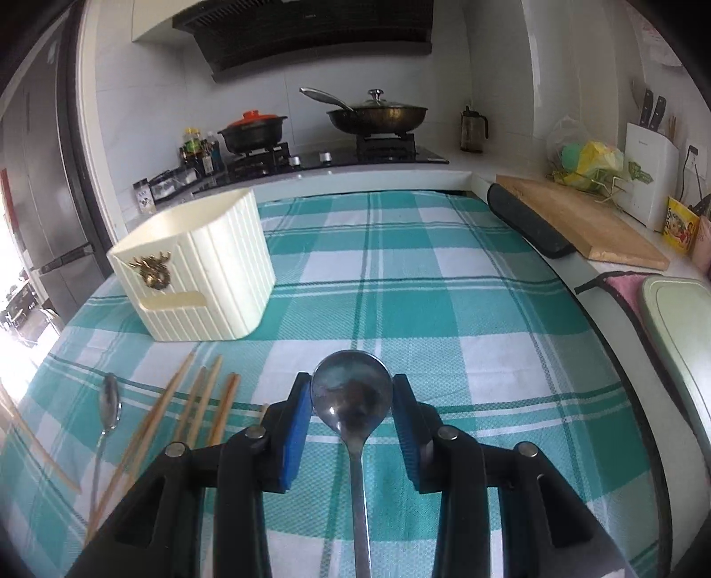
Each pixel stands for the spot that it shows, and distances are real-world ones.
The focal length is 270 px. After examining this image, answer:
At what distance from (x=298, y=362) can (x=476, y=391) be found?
0.154m

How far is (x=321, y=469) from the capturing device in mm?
162

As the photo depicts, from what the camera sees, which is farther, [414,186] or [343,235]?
[414,186]

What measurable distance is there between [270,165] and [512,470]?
0.934m

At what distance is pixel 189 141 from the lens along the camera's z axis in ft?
2.774

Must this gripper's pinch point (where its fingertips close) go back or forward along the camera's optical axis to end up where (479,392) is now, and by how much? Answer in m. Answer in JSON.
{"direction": "forward", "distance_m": 0.064}

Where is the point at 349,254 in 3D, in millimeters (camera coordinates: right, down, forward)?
(-2, -76, 384)

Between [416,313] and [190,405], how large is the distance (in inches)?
9.32

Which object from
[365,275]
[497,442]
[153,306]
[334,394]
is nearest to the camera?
[334,394]

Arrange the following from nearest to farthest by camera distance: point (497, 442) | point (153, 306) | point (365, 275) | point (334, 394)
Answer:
point (334, 394), point (497, 442), point (153, 306), point (365, 275)

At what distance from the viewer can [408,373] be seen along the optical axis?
0.718ft

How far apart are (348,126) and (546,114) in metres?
0.598

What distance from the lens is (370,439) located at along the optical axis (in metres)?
0.178

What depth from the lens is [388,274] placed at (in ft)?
1.104

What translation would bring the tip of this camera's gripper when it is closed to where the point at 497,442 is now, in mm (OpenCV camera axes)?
(105, 60, 29)

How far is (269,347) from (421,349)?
144mm

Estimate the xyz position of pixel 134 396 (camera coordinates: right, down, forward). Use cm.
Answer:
(-23.0, 9.4, 21.2)

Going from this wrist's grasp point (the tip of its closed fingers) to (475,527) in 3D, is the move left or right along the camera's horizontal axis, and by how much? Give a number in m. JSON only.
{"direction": "right", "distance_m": 0.027}

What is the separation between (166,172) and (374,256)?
0.851 metres

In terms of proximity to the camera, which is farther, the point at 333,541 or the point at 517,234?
the point at 517,234

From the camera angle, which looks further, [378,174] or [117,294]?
[378,174]

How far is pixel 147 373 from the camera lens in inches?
9.28

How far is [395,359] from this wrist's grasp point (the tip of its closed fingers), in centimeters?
11.1

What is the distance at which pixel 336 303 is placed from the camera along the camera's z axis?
29.9 centimetres

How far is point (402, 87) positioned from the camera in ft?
2.743

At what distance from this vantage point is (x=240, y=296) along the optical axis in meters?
0.248

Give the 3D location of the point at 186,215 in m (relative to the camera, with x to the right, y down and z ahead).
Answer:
(-0.214, -0.120, 0.295)
